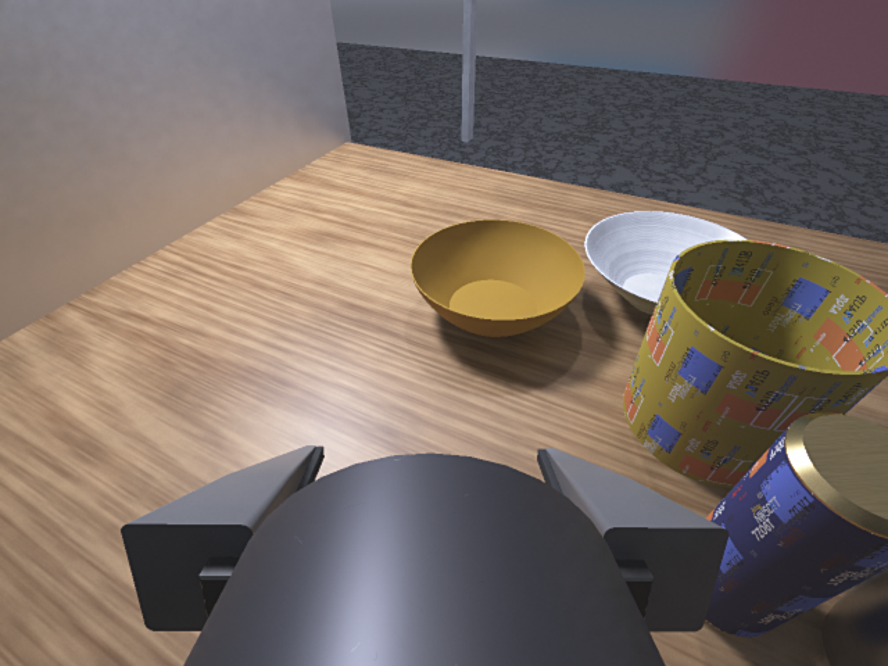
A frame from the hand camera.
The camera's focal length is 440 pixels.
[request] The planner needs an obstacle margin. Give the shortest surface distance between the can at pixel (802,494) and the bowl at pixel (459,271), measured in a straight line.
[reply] 17 centimeters
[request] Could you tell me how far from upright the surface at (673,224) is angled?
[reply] 41°
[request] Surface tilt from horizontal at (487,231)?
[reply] 67°
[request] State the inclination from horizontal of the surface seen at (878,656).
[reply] 88°
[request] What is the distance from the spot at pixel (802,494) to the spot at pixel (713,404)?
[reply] 10 centimeters
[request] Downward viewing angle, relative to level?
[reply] 43°
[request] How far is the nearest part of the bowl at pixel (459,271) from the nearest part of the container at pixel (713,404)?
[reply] 6 centimeters
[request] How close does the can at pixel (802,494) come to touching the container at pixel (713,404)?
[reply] 3 centimeters
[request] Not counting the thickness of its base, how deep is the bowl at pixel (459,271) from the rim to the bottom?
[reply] 5 centimeters
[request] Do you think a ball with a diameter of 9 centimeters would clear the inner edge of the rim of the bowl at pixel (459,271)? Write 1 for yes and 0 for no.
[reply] 1
